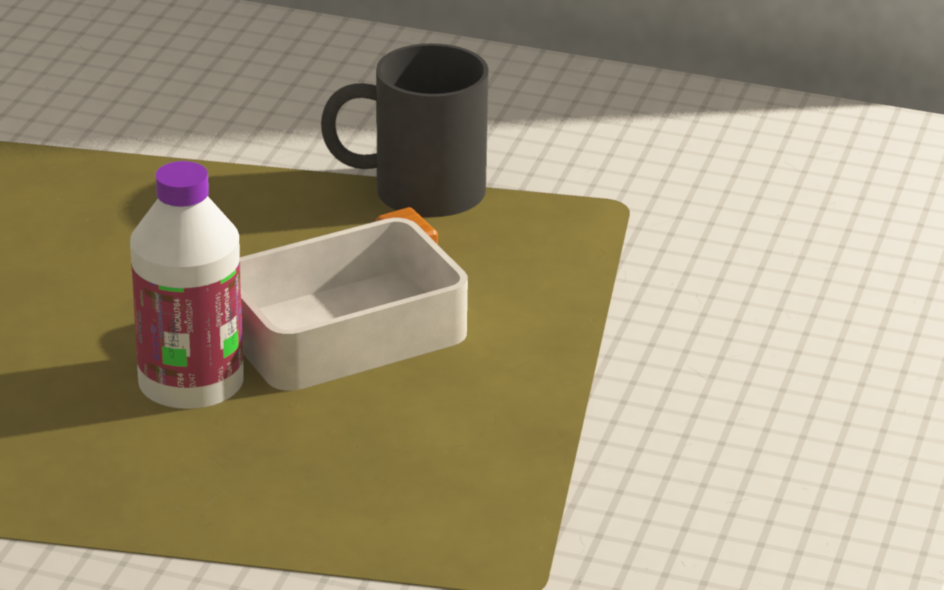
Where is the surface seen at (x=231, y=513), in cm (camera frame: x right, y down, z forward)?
(-13.6, 12.3, 160.3)

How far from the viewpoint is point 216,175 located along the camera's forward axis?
6.303ft

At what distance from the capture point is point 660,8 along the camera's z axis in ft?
6.953

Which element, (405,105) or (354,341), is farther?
(405,105)

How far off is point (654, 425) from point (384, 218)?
262mm

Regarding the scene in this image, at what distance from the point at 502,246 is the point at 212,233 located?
0.880ft

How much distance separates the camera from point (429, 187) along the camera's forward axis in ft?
6.127

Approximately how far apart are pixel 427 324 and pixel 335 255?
0.297 feet

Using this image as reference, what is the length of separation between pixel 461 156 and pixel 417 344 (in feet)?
0.578

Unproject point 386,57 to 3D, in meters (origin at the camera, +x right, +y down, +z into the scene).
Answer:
(-0.056, -0.157, 1.874)

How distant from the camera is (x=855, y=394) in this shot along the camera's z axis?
67.51 inches

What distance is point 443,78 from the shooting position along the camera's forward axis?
1903 mm

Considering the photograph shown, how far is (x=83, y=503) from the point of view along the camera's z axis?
5.278 feet

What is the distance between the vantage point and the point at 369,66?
6.759ft

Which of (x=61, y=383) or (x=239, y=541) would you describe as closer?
(x=239, y=541)

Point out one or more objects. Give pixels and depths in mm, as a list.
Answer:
- mug (422, 128): 1844 mm

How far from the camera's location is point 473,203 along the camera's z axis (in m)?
1.890

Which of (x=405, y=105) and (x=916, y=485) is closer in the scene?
(x=916, y=485)
